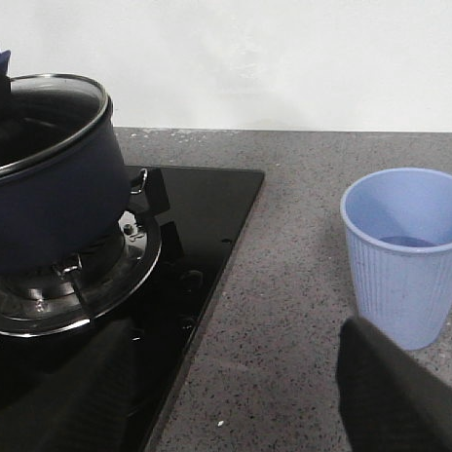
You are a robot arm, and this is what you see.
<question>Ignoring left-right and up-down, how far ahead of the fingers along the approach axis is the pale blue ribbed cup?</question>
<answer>14.2 cm</answer>
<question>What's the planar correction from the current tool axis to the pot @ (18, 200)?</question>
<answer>Left by 14.4 cm and down by 2.5 cm</answer>
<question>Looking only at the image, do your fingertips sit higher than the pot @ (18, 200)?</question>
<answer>No</answer>
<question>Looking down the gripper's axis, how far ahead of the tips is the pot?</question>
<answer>19.8 cm</answer>
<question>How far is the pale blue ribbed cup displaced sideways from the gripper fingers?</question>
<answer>Right by 9.3 cm</answer>
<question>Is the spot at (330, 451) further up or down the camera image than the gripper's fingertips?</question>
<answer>Down</answer>
